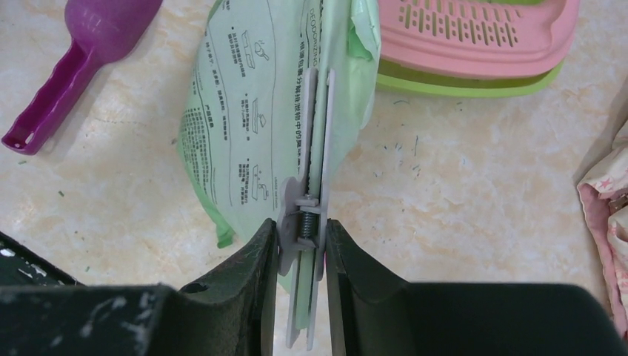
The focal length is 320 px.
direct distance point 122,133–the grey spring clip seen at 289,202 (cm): 27.6
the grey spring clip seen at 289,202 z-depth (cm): 13.0
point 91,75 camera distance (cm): 31.5
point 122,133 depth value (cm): 32.6
